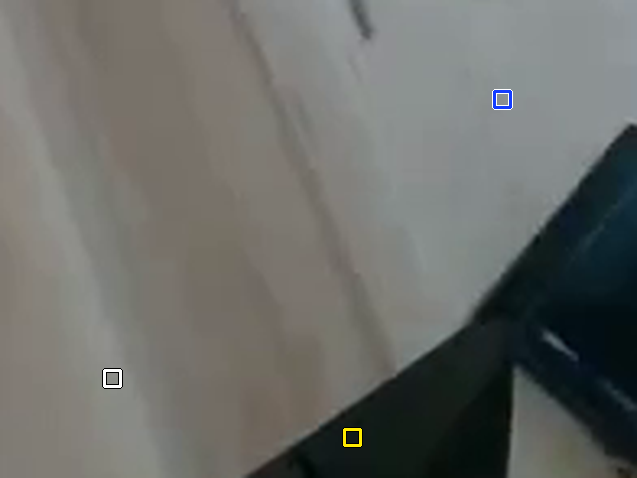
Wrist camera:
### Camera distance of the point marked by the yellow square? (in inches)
3.2 inches

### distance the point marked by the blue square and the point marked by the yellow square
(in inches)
3.4 inches

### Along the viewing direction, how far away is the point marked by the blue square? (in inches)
6.1 inches

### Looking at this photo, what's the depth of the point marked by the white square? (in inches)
6.5 inches

